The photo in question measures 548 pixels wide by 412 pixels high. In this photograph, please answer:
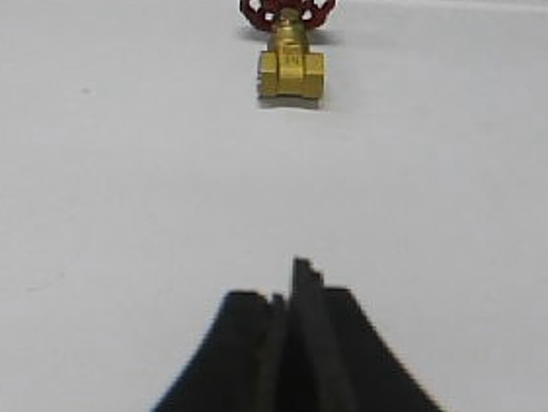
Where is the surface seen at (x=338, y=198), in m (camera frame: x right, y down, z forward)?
(0.031, -0.004, 0.456)

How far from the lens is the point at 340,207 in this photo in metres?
0.451

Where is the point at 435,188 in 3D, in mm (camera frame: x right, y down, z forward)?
(79, -9, 465)

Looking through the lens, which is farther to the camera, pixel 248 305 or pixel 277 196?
pixel 277 196

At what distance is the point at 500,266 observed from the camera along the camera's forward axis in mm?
433

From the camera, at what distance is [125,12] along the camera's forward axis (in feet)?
1.805

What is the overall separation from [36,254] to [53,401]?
7.4cm

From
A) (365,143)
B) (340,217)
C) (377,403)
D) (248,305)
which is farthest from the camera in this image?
(365,143)

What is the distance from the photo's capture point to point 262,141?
1.574 ft

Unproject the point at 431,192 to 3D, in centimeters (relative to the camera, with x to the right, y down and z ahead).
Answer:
(7.7, -0.7, 46.3)

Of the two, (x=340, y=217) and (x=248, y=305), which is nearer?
(x=248, y=305)

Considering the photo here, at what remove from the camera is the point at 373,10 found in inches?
22.36

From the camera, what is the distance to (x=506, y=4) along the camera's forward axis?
0.583m

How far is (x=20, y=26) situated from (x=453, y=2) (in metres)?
0.258

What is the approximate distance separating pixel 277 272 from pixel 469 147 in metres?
0.133

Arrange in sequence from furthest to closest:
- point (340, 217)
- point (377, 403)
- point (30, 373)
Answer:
point (340, 217) → point (30, 373) → point (377, 403)

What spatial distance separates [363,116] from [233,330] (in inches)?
15.57

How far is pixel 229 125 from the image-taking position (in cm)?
48.6

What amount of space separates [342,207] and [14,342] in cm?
15.9

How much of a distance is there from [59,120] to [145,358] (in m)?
0.151

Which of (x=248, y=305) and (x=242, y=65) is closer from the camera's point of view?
(x=248, y=305)

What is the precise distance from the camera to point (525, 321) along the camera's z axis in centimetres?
41.1

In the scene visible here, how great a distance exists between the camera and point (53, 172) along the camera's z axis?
453 mm
